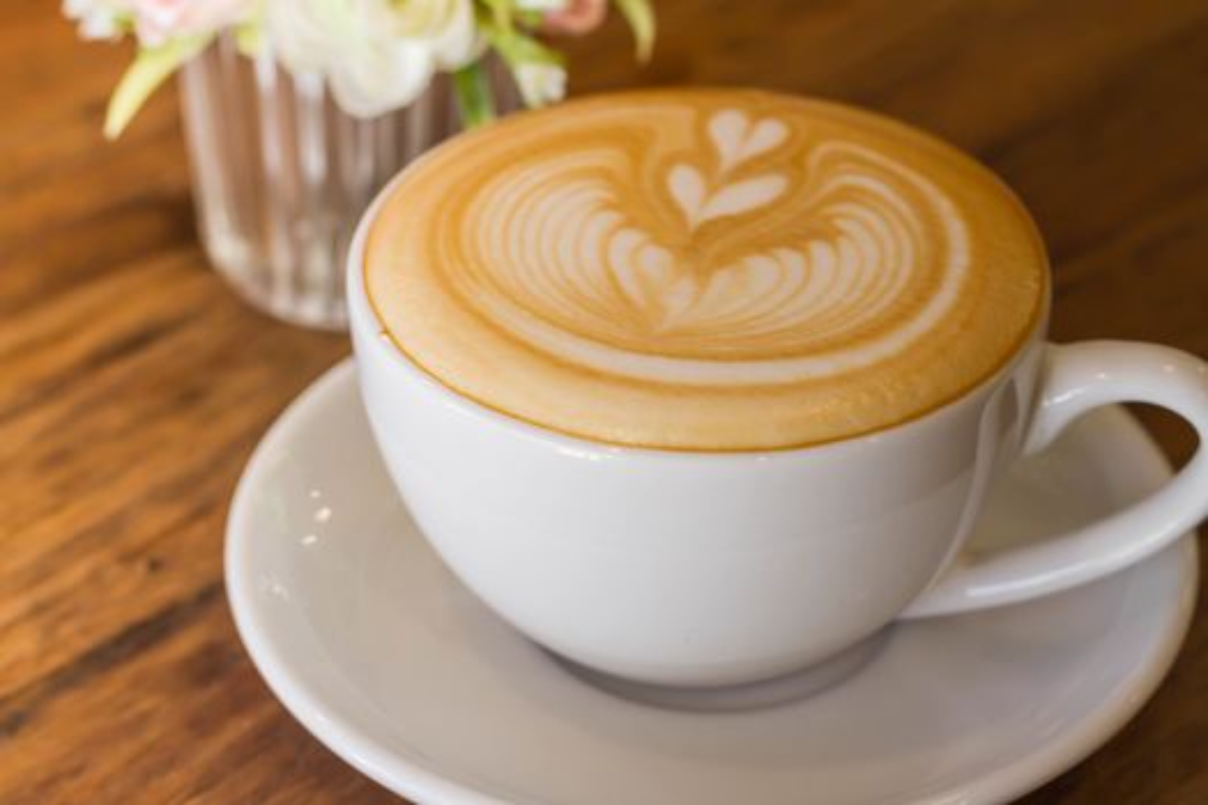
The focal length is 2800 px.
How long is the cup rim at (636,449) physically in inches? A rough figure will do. 4
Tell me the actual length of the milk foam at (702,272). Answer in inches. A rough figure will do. 4
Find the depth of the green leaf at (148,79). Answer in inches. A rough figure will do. 20
